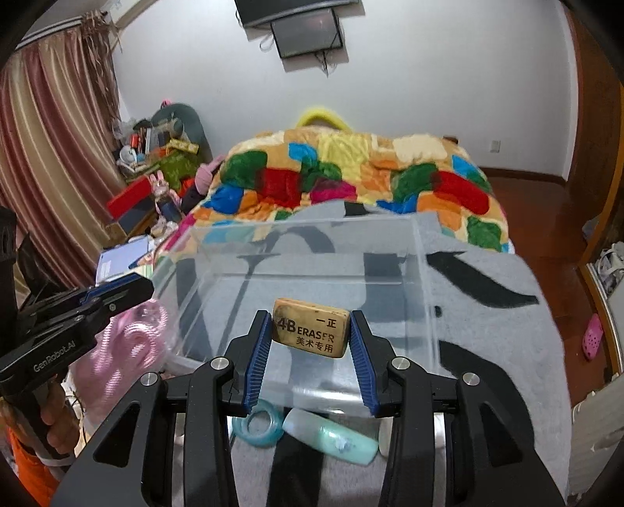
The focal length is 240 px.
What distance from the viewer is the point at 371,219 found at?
0.213 metres

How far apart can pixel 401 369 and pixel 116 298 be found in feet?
0.551

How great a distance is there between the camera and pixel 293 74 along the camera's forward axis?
1.216 metres

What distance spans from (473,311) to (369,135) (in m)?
0.719

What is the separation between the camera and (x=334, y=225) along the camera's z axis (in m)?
0.227

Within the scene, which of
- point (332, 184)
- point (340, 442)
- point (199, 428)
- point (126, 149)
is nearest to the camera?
point (199, 428)

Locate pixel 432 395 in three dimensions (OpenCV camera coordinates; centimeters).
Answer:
(4.2, 4.5, 6.2)

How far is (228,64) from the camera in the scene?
1.178 metres

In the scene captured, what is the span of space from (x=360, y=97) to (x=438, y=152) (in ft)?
3.209

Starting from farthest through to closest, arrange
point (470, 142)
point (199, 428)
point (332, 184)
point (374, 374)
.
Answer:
point (470, 142), point (332, 184), point (374, 374), point (199, 428)

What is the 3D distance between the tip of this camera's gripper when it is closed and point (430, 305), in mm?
76

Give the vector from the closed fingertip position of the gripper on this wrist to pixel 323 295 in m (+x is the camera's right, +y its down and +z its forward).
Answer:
(0.017, 0.002, 0.121)

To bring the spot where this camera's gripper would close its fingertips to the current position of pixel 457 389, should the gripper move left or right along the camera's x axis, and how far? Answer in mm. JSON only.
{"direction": "right", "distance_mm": 50}

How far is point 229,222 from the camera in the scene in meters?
0.617

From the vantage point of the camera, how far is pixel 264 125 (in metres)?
1.513

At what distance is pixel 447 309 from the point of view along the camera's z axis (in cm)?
20.1

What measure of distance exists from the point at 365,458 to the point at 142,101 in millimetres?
2387

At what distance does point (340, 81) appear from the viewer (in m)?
1.213

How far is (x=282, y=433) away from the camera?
0.477ft

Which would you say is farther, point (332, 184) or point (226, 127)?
point (226, 127)

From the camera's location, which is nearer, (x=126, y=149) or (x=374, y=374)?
(x=374, y=374)

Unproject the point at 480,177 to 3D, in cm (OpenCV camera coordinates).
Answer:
(51.6, -24.2, 55.0)

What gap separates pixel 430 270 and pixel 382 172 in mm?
529

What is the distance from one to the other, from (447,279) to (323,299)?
13.6 cm

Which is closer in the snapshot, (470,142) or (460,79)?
(460,79)

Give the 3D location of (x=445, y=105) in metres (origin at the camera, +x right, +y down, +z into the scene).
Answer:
(0.916, -1.017, 1.155)

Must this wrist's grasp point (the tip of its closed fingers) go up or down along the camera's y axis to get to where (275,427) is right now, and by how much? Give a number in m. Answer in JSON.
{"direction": "down", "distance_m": 0.086}
